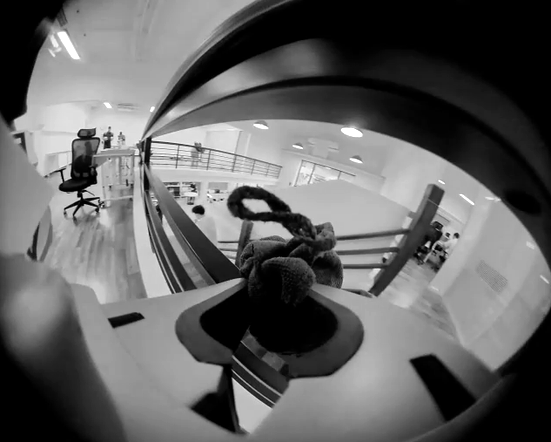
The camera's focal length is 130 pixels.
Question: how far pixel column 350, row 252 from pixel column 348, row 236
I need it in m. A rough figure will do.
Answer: The distance is about 0.2m.

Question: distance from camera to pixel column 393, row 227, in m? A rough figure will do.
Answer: It's about 1.0m away.

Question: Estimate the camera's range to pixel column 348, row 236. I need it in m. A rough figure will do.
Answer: 1.3m from the camera.

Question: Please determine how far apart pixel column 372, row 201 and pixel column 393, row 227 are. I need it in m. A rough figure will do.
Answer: I get 0.3m.

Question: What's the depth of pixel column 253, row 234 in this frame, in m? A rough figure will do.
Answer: It's roughly 2.2m from the lens.

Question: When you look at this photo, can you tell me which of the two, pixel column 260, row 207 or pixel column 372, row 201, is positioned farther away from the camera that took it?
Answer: My answer is pixel column 260, row 207.

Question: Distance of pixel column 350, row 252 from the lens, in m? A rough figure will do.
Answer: Close to 1.3m.

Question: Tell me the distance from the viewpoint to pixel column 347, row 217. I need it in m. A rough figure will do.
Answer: Its depth is about 1.3m.

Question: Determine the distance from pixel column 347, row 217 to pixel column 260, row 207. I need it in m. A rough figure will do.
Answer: It comes to 1.3m.

